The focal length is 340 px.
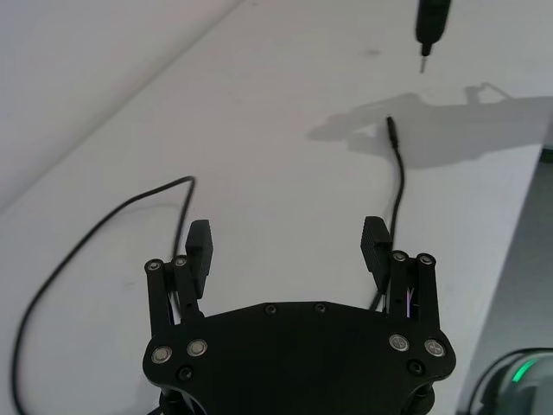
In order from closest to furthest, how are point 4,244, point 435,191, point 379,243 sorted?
point 379,243 → point 435,191 → point 4,244

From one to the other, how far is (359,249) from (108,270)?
236mm

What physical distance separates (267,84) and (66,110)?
0.266 m

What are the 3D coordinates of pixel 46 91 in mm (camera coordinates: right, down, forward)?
(-284, -148, 415)

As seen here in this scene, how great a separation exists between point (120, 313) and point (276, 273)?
0.141m

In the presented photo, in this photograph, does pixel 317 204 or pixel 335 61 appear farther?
pixel 335 61

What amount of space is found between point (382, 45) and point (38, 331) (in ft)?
1.624

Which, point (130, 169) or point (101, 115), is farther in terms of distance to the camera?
point (101, 115)

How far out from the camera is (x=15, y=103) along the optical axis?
39.3 cm

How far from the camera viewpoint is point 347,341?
0.102m

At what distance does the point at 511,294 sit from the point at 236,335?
44.87 inches

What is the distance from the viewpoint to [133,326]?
28.4 centimetres

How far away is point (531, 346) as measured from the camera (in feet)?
2.947

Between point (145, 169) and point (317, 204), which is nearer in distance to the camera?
point (317, 204)

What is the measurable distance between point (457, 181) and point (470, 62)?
176 millimetres

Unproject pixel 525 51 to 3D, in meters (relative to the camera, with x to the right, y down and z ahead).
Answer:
(0.271, -0.174, 0.368)

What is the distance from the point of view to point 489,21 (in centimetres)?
41.4

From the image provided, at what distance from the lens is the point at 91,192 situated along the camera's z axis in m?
0.401

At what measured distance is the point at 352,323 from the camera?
0.107 meters

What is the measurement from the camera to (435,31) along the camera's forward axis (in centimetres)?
28.5

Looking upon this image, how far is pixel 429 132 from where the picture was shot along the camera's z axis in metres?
0.332

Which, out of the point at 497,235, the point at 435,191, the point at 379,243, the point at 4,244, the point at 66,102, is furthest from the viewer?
the point at 66,102

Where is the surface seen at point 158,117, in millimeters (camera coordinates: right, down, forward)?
(-160, -128, 460)
